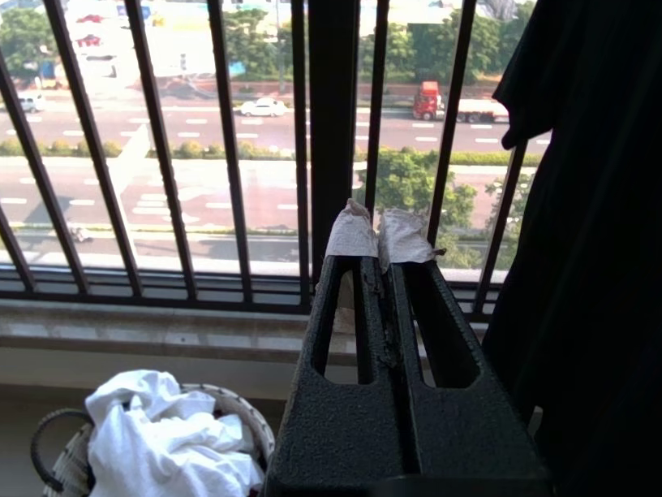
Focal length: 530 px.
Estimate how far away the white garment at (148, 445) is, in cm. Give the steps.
Physical span ≈ 27.8 cm
Edge pixels: (90, 445), (253, 447)
Apparent span = √((253 − 90)² + (447 − 445)²) = 163 px
Distance from the camera = focal length × physical span / apparent span = 530 × 27.8 / 163 = 90.4 cm
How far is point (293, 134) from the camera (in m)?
0.99
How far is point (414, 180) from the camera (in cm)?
103.8
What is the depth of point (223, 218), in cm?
113.1
